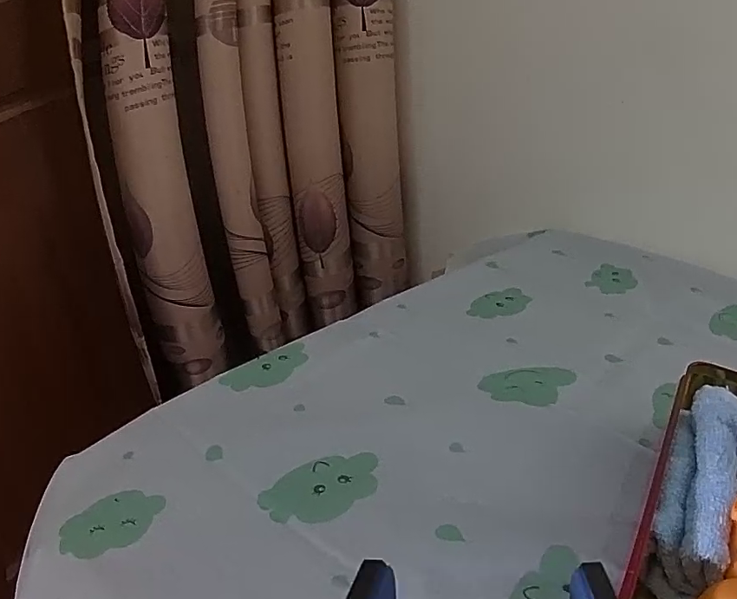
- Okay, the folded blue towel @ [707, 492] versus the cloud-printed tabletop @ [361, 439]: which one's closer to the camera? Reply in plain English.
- That would be the folded blue towel.
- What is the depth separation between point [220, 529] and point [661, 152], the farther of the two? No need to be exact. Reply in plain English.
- The gap is 25cm.
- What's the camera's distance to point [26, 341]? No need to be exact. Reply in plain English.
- Its depth is about 55cm.
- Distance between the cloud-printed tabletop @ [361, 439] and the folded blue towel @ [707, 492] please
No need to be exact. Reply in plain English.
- Looks like 19cm.
